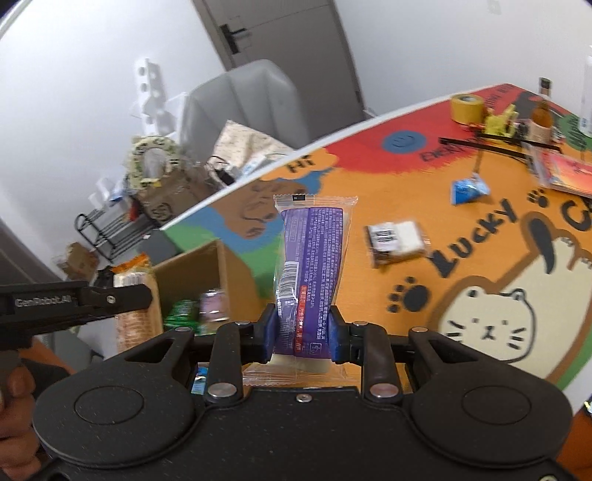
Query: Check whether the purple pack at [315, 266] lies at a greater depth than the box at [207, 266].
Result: no
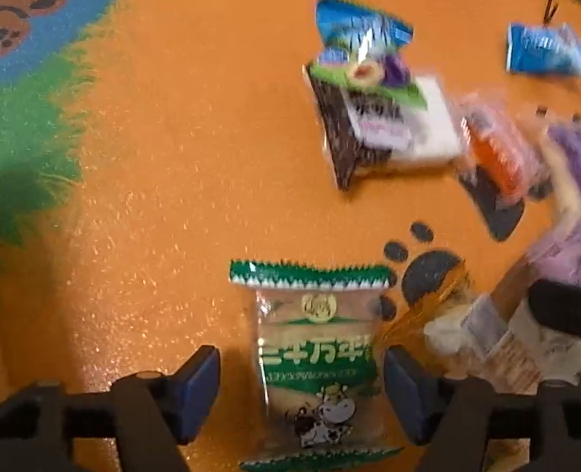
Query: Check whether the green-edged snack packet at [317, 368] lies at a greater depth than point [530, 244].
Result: no
